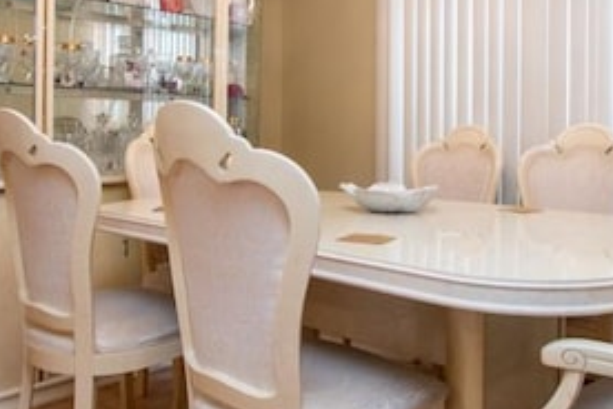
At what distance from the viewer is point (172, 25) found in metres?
3.12

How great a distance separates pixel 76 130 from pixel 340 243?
188 centimetres

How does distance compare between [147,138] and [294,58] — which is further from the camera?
[294,58]

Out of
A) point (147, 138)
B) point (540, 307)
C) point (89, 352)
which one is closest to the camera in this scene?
point (540, 307)

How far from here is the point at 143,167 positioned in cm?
246

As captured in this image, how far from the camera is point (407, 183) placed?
3253 millimetres

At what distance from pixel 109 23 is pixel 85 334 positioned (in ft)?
5.50

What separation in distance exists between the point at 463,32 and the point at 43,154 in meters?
1.96

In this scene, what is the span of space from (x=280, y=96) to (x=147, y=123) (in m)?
1.07

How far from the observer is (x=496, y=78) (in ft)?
9.21

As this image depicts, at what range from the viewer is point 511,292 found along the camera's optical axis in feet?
3.54

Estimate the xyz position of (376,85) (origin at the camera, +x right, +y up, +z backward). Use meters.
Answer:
(0.38, 0.64, -3.33)

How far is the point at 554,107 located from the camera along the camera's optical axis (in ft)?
8.60

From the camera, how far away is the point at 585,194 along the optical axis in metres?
2.30

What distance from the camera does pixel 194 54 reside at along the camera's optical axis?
10.4 ft

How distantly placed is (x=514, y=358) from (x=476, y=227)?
1.08 feet

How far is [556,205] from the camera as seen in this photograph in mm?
2364

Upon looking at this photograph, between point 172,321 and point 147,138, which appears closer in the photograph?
point 172,321

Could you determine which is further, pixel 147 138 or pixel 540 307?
pixel 147 138

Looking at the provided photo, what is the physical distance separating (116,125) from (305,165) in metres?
1.18

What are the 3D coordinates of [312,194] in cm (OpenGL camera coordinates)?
(1, 2, -113)

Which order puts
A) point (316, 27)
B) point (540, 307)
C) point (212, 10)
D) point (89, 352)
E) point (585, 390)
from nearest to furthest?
point (540, 307), point (585, 390), point (89, 352), point (212, 10), point (316, 27)

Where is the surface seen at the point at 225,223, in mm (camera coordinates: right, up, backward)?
(-147, -29, -1230)
